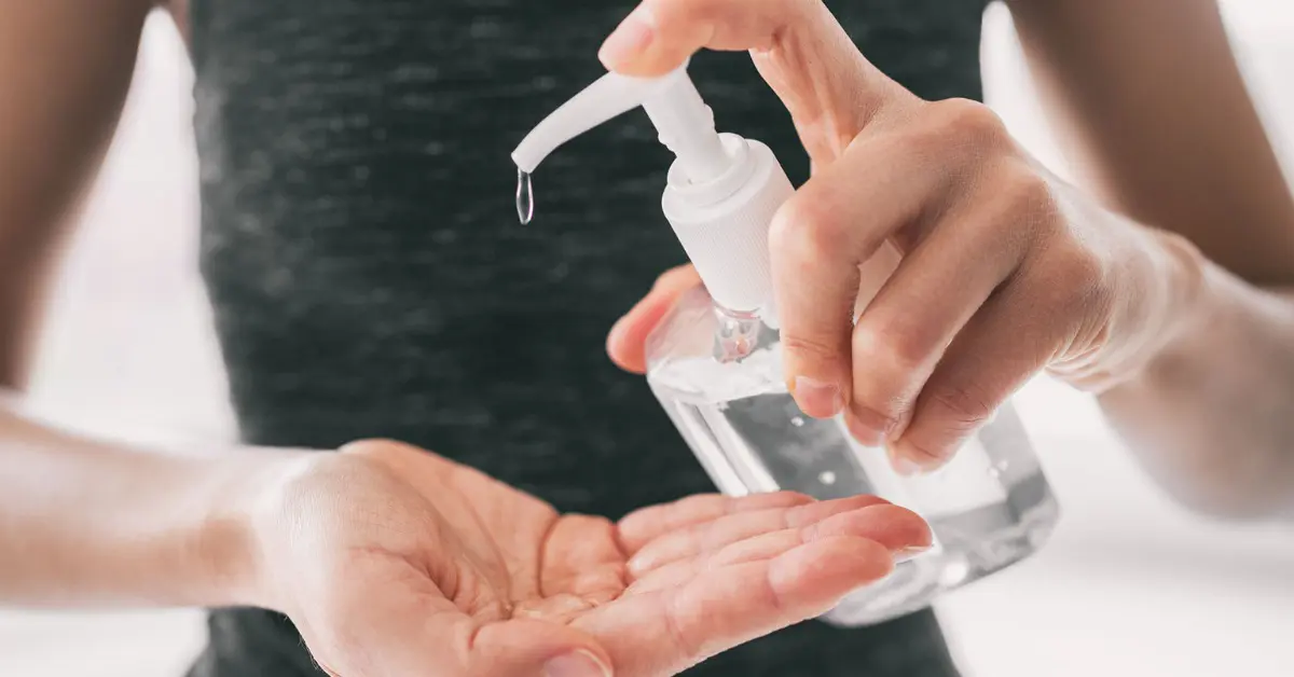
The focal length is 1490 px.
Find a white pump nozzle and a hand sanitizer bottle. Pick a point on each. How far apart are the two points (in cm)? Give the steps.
White pump nozzle: at (697, 180), depth ≈ 33.1 cm
Hand sanitizer bottle: at (749, 374), depth ≈ 38.9 cm
Difference in the image plane ≈ 4.7 cm
Depth difference = 38.9 - 33.1 = 5.8 cm
Straight-line distance = √(difference in the image plane² + depth difference²) = √(4.7² + 5.8²) = 7.5 cm
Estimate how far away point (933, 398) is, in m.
0.33
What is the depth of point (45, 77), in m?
0.49
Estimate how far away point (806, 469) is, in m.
0.42
